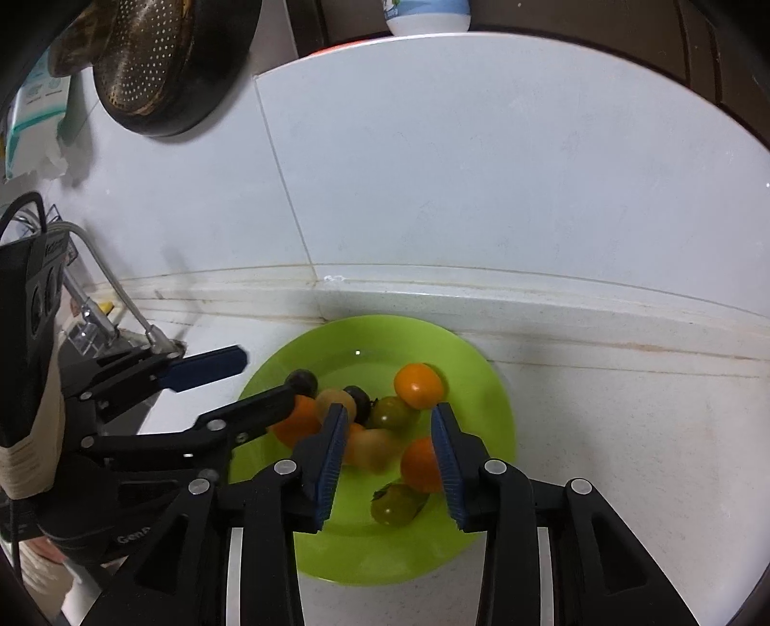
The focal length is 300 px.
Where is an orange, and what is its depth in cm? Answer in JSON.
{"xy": [418, 385], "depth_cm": 20.3}
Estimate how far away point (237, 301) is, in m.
0.324
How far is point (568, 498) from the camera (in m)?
0.059
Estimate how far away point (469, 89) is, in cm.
13.1
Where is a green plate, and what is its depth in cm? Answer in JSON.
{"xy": [365, 350], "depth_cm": 25.7}
